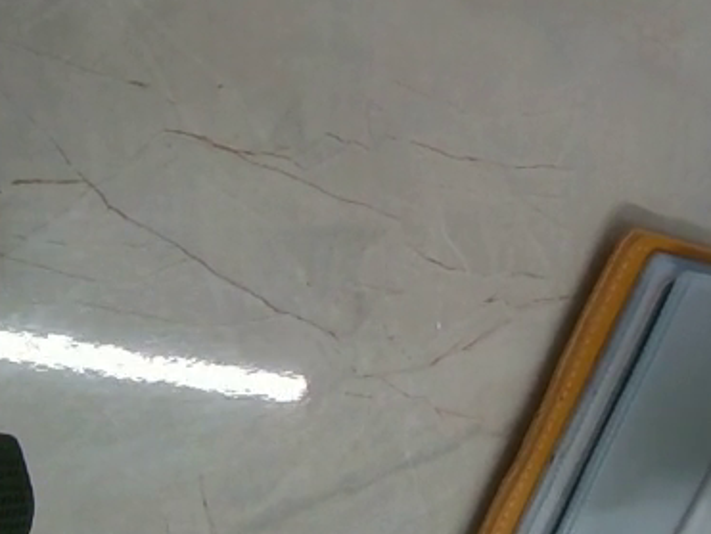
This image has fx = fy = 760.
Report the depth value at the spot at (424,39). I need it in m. 0.134 m
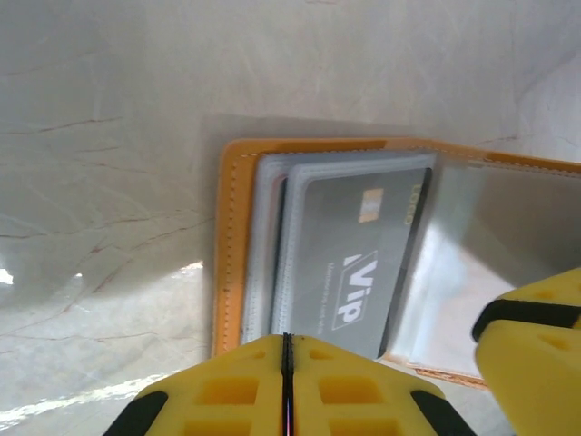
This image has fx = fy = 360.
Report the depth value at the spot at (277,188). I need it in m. 0.100 m
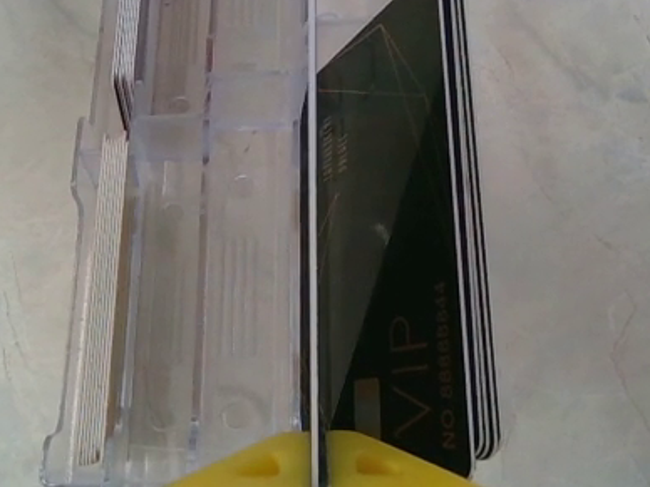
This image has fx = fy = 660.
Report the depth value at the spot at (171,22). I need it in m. 0.249 m
